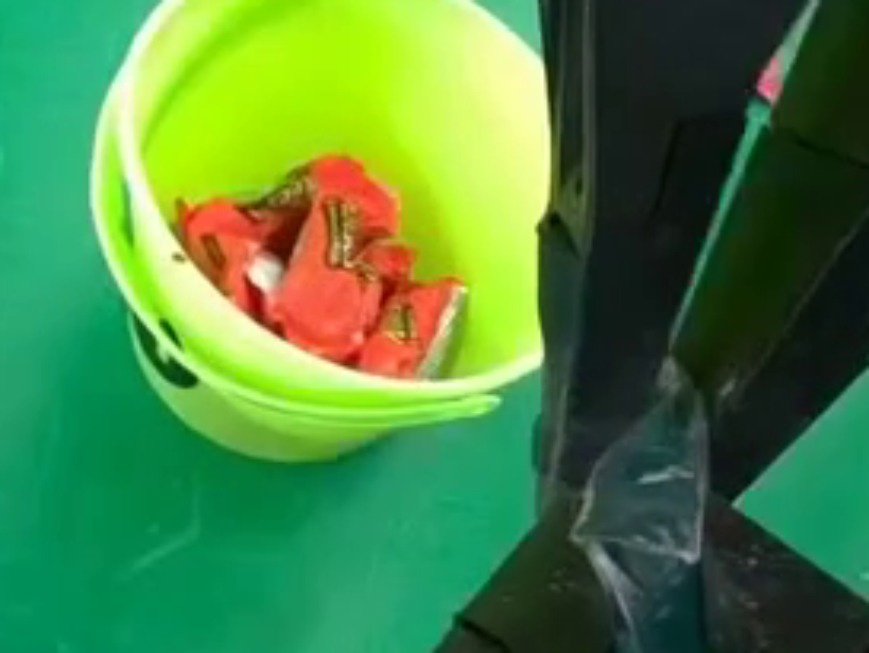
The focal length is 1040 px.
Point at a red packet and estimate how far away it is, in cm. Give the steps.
Position in the image: (409, 345)
Endpoints: (381, 314), (452, 341)
Span in the image = sqrt((452 - 381)^2 + (341 - 314)^2) = 76 px
Physical span ≈ 2.7 cm
Distance = focal length * physical span / span in the image = 1040 * 2.7 / 76 = 36.9 cm
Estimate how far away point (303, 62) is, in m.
0.344
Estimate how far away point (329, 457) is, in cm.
37.0
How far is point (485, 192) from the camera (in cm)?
37.1
